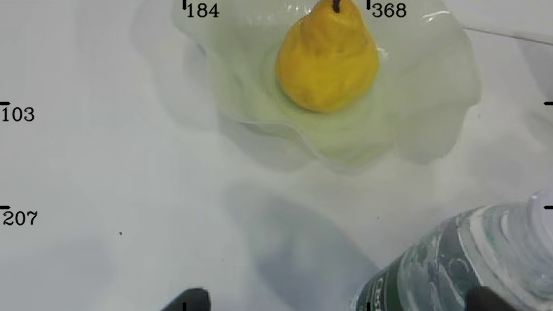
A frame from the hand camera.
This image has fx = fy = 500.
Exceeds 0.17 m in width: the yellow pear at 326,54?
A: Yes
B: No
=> B
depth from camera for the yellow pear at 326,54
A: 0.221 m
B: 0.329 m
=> B
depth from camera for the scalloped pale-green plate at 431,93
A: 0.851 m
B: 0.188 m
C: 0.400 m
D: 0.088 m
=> C
